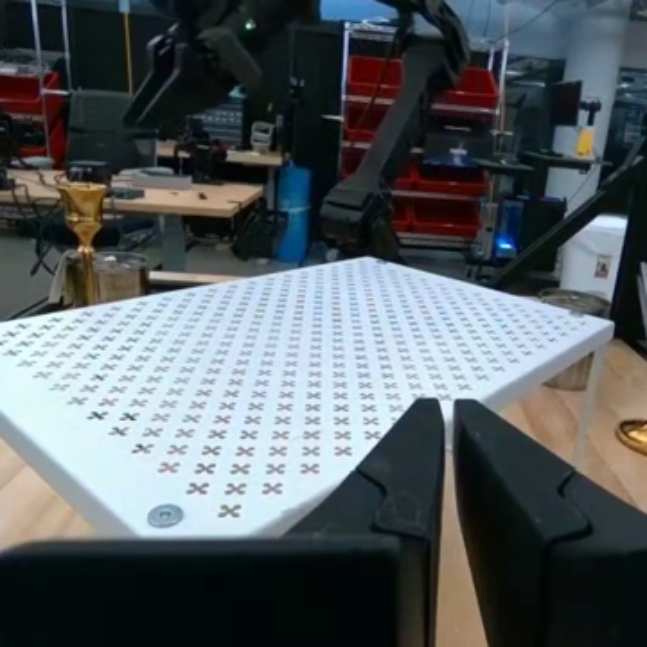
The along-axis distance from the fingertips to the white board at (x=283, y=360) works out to 159 mm.
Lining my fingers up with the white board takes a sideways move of 65 mm to the left.
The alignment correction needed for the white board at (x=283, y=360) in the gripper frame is 65 mm to the left and 53 mm down.
